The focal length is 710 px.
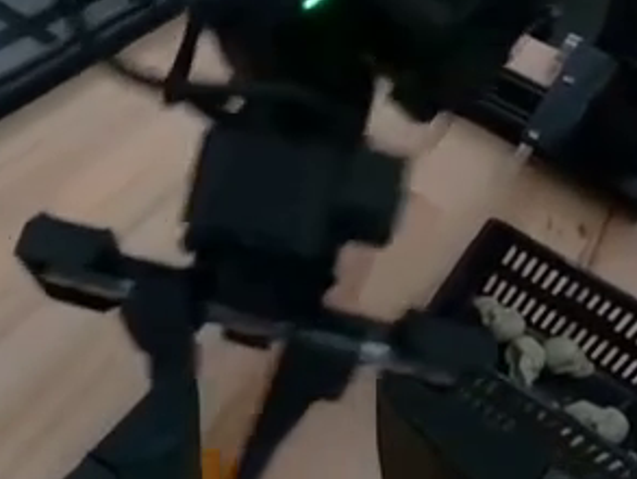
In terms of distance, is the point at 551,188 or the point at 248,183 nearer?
the point at 248,183

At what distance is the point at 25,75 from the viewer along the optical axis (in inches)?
19.63

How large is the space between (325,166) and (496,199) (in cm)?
35.3

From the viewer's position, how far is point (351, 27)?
258 millimetres

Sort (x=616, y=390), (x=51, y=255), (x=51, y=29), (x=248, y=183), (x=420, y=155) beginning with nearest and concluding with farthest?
(x=248, y=183), (x=51, y=255), (x=616, y=390), (x=420, y=155), (x=51, y=29)

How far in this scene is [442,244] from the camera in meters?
0.502

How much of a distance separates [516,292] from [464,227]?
0.257 feet

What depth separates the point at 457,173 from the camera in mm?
565

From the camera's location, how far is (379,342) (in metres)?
0.269

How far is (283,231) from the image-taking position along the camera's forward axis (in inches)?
8.91

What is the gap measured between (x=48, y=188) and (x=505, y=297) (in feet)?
0.994

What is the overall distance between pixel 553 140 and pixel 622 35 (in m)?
0.093

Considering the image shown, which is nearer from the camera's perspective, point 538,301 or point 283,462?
point 283,462

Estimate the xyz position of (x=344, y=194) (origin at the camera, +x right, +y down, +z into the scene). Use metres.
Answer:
(0.008, -0.014, 0.227)

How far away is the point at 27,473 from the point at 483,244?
28.5cm

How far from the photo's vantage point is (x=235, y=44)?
249mm

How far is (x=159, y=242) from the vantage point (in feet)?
1.439

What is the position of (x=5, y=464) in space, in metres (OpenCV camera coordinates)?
(-0.149, 0.107, 0.317)

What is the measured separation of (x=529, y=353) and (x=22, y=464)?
28.6 cm

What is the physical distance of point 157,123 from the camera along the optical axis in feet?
1.703

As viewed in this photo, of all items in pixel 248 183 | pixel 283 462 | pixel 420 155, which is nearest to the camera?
pixel 248 183

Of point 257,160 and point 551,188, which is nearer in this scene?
point 257,160

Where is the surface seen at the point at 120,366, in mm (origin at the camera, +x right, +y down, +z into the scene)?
(-107, 69, 370)
